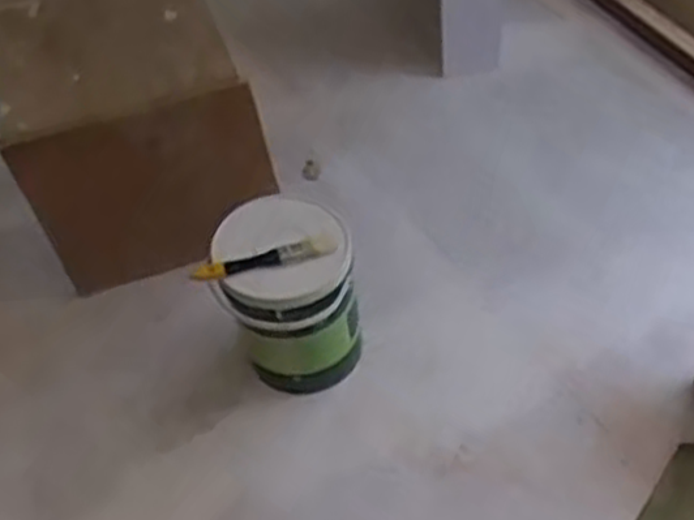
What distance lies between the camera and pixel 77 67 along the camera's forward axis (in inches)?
50.44

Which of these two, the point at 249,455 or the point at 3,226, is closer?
the point at 249,455

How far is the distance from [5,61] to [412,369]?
0.686 m

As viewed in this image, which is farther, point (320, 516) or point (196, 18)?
point (196, 18)

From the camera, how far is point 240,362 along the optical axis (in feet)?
4.301

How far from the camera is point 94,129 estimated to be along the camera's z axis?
49.71 inches

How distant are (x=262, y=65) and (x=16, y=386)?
743mm

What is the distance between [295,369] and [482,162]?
0.526m

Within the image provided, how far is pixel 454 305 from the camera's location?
1340 mm

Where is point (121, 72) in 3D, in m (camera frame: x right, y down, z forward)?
(-0.291, -0.244, 1.273)

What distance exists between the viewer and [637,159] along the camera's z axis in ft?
4.933

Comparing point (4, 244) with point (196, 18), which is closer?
point (196, 18)

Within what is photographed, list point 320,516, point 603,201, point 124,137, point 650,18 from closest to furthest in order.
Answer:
point 320,516, point 124,137, point 603,201, point 650,18

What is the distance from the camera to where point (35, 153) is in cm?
124.2

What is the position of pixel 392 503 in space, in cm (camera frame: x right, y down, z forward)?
(5.6, 30.8, 114.6)

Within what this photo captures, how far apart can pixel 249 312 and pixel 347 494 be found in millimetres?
262

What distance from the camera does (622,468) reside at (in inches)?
45.69

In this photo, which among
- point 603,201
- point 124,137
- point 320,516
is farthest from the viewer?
point 603,201

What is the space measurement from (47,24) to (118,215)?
0.876 feet

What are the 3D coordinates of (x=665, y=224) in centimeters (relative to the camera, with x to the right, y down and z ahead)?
(49.7, -5.6, 140.4)

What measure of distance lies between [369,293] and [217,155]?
286 millimetres

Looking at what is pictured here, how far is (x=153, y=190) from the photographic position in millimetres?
1339

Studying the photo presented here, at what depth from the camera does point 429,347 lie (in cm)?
133.2
